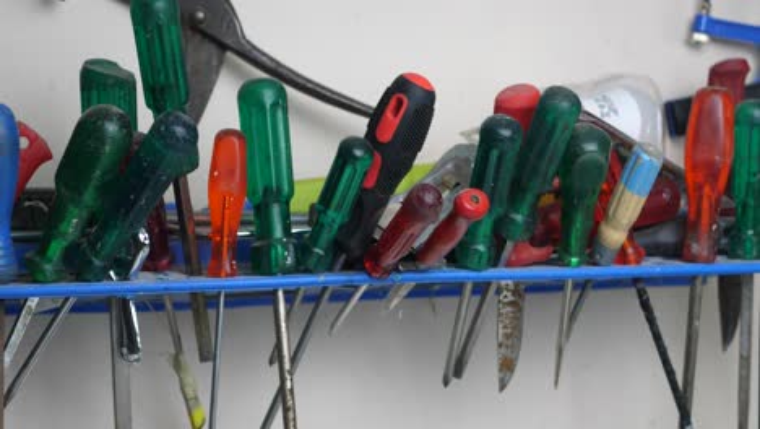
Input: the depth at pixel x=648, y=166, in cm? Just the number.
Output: 79.2
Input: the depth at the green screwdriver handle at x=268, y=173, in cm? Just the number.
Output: 75.3
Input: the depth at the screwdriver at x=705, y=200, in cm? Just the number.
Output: 84.0
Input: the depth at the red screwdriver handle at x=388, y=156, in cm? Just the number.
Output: 74.8
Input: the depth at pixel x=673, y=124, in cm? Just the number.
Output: 109.2
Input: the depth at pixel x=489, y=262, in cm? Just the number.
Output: 79.3
